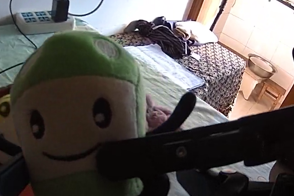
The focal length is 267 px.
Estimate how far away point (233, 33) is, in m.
2.59
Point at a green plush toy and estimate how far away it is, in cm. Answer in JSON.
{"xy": [79, 126], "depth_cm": 11.0}
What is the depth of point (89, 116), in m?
0.11
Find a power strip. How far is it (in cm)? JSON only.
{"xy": [43, 22], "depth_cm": 72.2}
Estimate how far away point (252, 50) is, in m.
2.48
